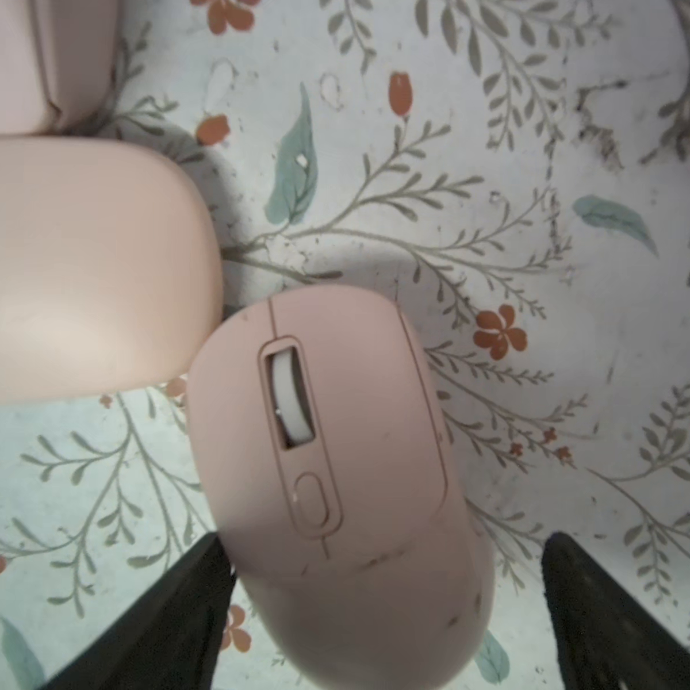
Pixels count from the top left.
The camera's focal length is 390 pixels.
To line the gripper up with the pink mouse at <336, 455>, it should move one centimetre to the left and three centimetres up.
